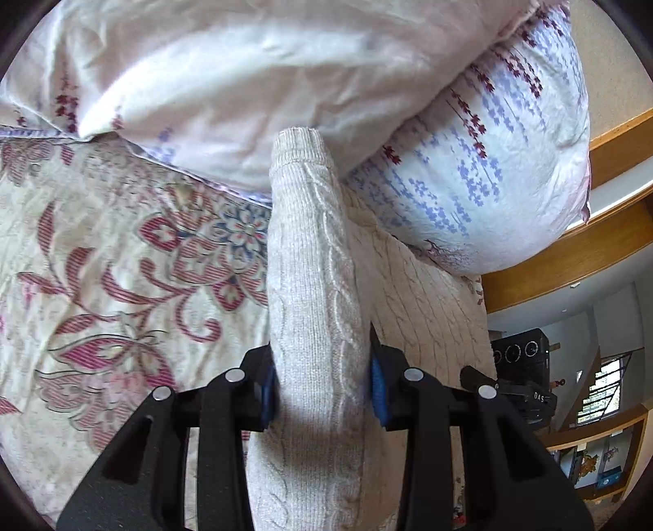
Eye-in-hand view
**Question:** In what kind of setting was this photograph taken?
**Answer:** It was taken indoors, above what appears to be a bed with patterned bedding.

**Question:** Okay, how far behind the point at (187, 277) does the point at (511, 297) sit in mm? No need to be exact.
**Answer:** 1164 mm

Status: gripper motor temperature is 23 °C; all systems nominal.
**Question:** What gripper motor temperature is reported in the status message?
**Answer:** 23 °C.

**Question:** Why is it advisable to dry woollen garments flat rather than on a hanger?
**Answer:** The weight of the water may stretch a hanging woollen garment out of shape.

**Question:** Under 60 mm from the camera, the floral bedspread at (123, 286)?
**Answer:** no

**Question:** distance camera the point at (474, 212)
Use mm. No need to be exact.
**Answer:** 240 mm

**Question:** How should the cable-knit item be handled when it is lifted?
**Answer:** It should be gripped gently by a thick fold so that the knitted stitches are not snagged or stretched.

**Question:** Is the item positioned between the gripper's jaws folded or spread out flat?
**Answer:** Folded.

